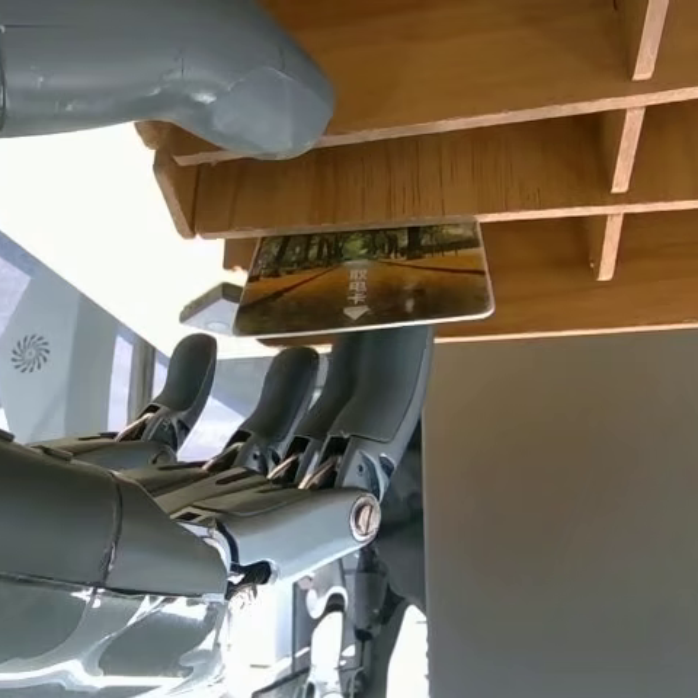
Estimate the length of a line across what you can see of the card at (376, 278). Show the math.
Actual size ≈ 5.5 cm
Endpoints: (244, 288), (488, 271)
Apparent size = √((488 - 244)² + (288 - 271)²) = 245 px
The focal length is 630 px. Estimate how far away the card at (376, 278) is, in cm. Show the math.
Distance from the camera = focal length · actual size / apparent size = 630 · 5.5 / 245 = 14.1 cm
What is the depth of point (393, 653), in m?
1.884
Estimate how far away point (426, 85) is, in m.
0.134
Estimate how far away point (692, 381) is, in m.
0.276
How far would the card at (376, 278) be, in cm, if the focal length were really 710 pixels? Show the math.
Distance from the camera = focal length · actual size / apparent size = 710 · 5.5 / 245 = 15.9 cm
